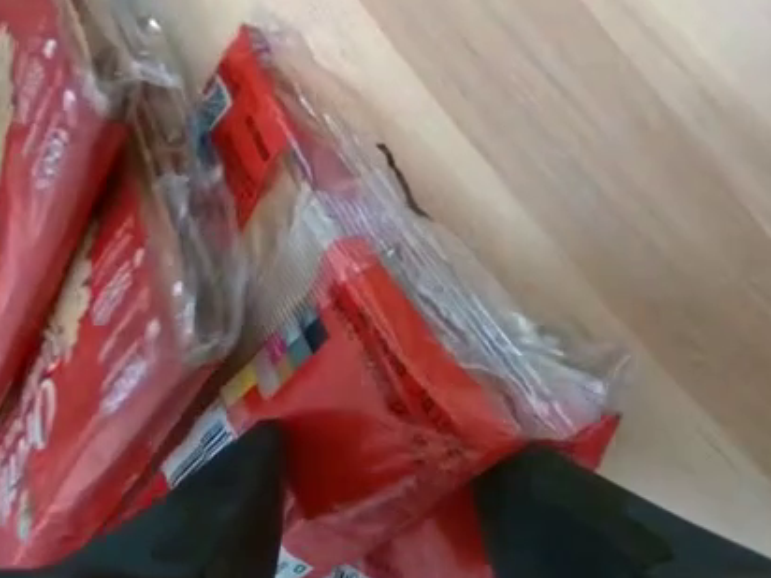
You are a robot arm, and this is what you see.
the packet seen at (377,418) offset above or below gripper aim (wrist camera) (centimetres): up by 1.0
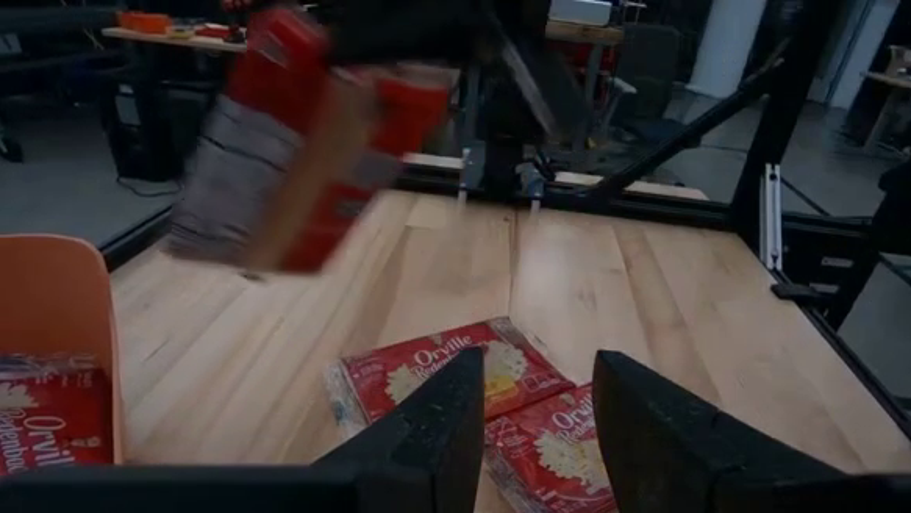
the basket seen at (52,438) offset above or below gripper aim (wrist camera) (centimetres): down by 12.0
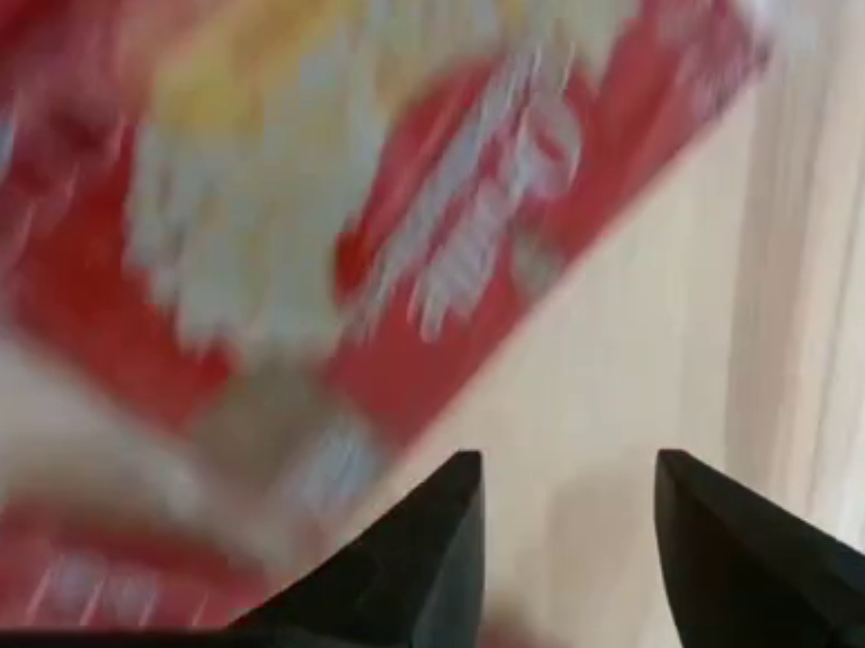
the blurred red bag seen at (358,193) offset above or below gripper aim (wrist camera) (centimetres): up by 3.5
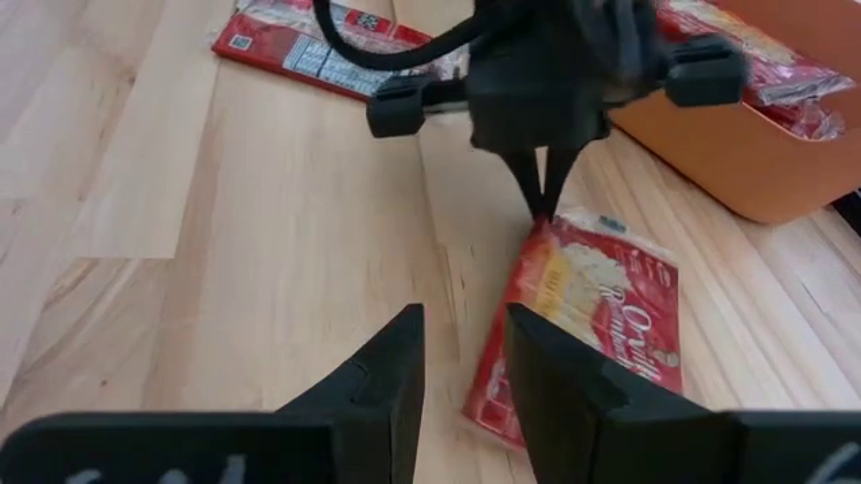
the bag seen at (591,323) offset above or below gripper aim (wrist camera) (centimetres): down by 6.8
